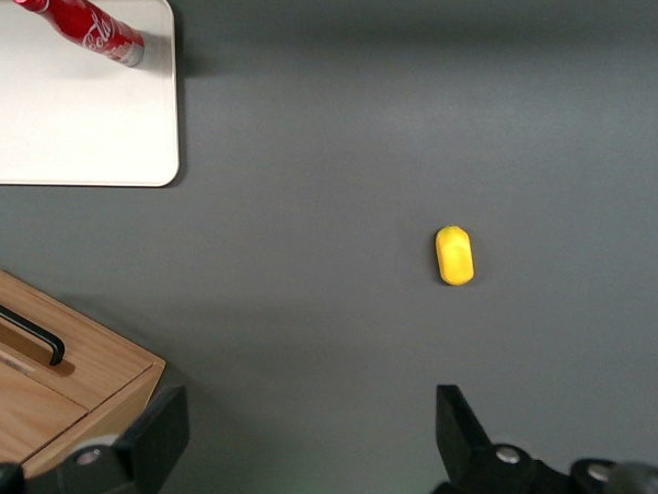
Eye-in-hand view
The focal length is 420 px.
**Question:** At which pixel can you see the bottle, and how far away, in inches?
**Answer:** [91, 32], 19.6 inches

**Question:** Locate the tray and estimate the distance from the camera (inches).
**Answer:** [65, 116], 24.6 inches

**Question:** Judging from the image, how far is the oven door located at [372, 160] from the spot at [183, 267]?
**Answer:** This photo doesn't show any oven door.

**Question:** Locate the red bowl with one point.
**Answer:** There isn't a red bowl in this view.

